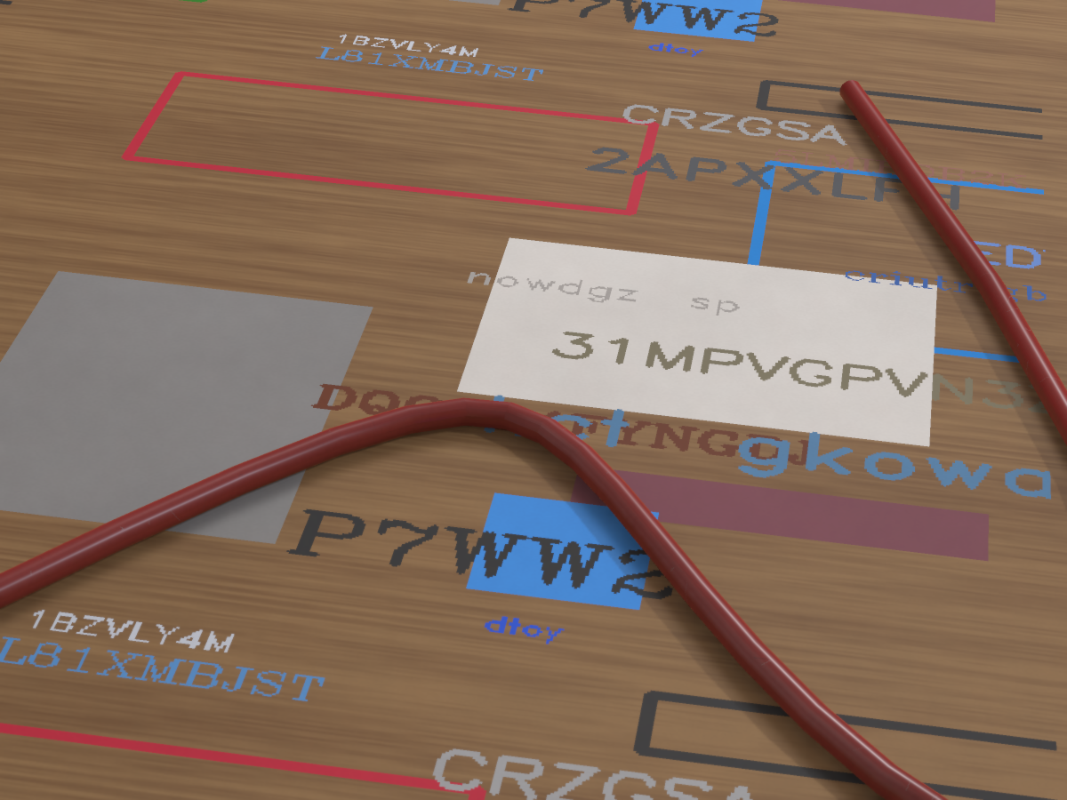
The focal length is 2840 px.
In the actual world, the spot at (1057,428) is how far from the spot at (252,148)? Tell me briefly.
Roughly 24.5 cm.
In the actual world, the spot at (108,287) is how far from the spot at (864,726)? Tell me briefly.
Roughly 24.3 cm.
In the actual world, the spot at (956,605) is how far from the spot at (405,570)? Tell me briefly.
Roughly 11.8 cm.
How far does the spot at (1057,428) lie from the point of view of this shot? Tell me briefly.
The spot at (1057,428) sits about 66.9 cm away.
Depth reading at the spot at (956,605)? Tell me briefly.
Roughly 60.7 cm from the viewpoint.
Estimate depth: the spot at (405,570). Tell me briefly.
I'd say 60.8 cm.
